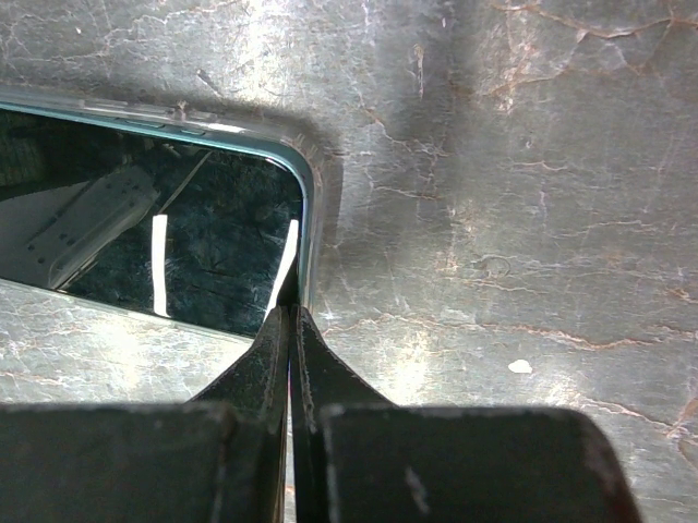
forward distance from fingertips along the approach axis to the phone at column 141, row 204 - 3.0 cm.
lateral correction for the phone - Left.
